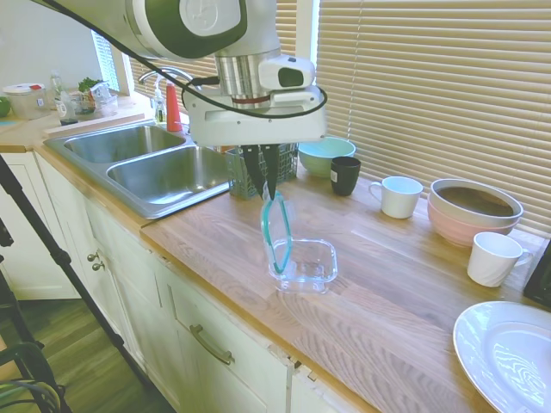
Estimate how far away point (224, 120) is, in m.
0.478
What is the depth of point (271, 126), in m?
0.472
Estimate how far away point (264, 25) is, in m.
0.399
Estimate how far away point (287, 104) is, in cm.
45.5
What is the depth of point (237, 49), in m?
0.400
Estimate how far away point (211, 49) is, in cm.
36.1
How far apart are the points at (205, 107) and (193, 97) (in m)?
0.020
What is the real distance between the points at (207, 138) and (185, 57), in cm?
15.2
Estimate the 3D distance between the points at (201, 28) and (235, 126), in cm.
15.7
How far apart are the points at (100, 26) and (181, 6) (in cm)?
13.8
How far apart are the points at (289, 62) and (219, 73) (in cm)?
9.0
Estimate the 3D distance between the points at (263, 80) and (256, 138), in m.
0.089
